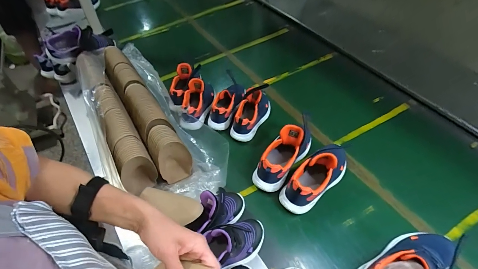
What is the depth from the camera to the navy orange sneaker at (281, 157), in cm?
67.4
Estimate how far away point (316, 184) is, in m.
0.596
